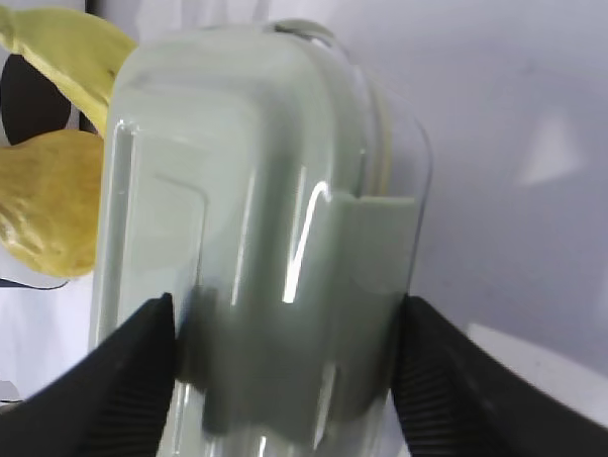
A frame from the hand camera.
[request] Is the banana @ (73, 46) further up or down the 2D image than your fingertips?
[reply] Up.
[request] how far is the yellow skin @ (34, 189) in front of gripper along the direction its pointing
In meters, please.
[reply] 0.115 meters.
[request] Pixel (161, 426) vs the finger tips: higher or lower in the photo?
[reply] Lower.
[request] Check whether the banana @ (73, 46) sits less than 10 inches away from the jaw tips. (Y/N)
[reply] Y.
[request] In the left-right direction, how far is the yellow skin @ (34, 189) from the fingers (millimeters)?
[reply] Left by 110 millimeters.
